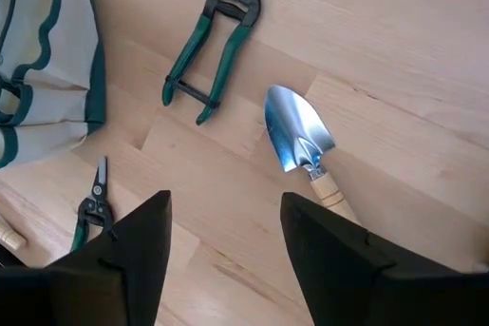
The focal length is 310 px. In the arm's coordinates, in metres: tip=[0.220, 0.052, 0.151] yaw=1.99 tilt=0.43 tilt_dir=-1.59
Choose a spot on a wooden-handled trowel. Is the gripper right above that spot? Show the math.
Wooden-handled trowel: pixel (300, 136)
Going straight down, the gripper lands at: (286, 145)
Error right in the picture ≈ 0.011 m
Error up in the picture ≈ 0.007 m
Picture right, in the arm's axes = (cos(yaw), sin(yaw)) = (cos(1.99), sin(1.99)) = (-0.407, 0.913)
Picture up, in the arm's axes = (-sin(yaw), cos(yaw)) = (-0.913, -0.407)
Move = error right · picture right + error up · picture up = 0.011 · (-0.407, 0.913) + 0.007 · (-0.913, -0.407) = (-0.011, 0.007) m
New position = tip + move = (0.220, 0.052) + (-0.011, 0.007) = (0.209, 0.059) m
Distance to move = √((-0.011)² + 0.007²) = 0.013 m
Lined up (within 0.02 m)? 0.013 < 0.02, so yes
